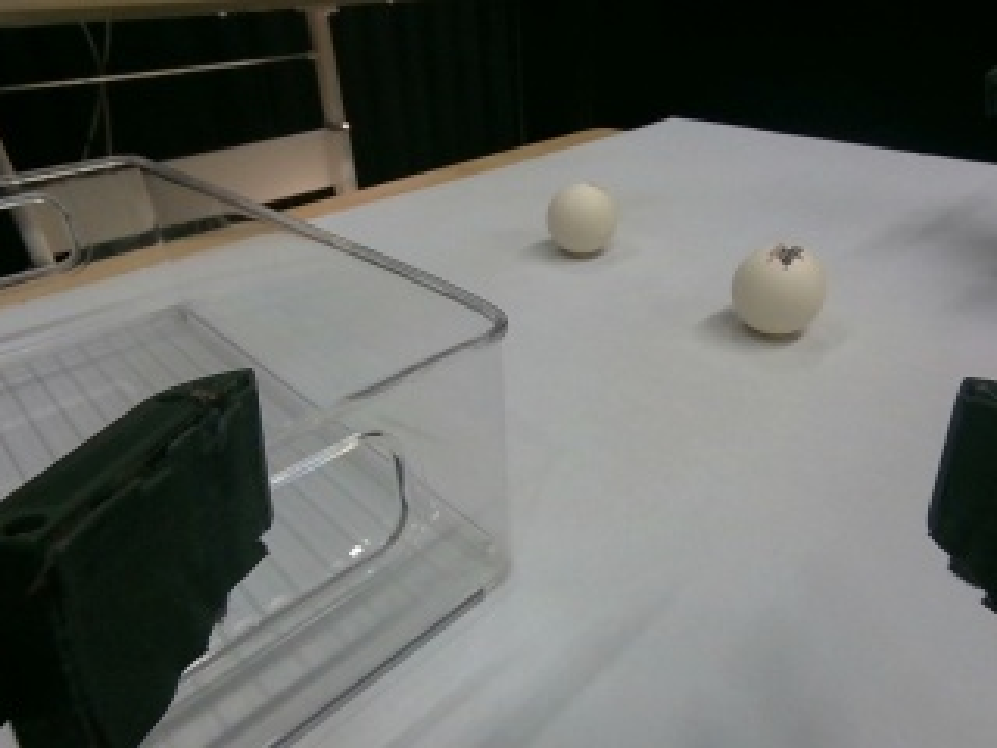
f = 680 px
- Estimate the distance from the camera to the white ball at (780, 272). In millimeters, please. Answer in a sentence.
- In camera coordinates, the white ball at (780, 272) has a depth of 287 mm.
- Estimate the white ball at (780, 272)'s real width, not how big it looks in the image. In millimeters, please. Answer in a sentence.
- The physical width of the white ball at (780, 272) comes out to 38 mm.
